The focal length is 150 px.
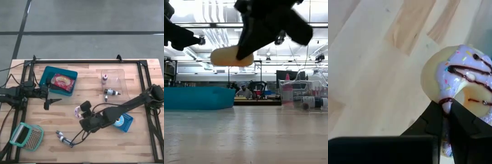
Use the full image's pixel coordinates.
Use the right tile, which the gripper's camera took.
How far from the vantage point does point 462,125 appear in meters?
0.064

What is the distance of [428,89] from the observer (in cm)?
9.8

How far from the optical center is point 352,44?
18.4 centimetres

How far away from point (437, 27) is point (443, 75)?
17.6cm

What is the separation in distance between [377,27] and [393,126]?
0.132m

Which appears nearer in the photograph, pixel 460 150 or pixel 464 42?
pixel 460 150

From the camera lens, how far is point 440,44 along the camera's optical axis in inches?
9.74

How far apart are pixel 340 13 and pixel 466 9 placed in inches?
8.92

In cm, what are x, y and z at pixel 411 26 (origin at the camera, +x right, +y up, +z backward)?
(0.2, 8.2, -22.1)

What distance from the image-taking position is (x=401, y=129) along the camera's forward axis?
0.211 m

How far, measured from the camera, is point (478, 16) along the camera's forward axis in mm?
300

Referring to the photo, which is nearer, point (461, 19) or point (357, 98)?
point (357, 98)

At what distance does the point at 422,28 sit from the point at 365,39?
9.0cm

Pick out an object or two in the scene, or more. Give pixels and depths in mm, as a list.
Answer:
- doughnut (470, 89): 110 mm

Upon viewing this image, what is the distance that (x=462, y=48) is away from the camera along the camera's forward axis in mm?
104

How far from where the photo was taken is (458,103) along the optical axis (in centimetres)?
9.1

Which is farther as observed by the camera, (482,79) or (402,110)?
(402,110)

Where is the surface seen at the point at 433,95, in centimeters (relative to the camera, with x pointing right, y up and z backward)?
(1.5, -0.8, -9.4)
